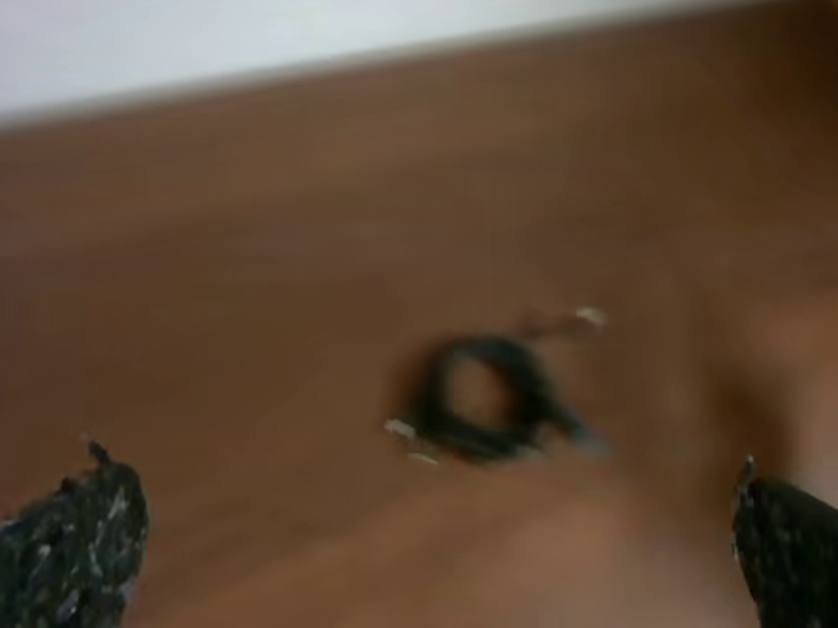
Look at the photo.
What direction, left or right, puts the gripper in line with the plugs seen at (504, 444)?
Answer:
Right for the plugs seen at (504, 444).
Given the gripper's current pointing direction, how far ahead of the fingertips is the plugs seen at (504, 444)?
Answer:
About 276 millimetres along the axis.
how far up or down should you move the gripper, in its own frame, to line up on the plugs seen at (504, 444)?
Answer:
Move 225 millimetres down.
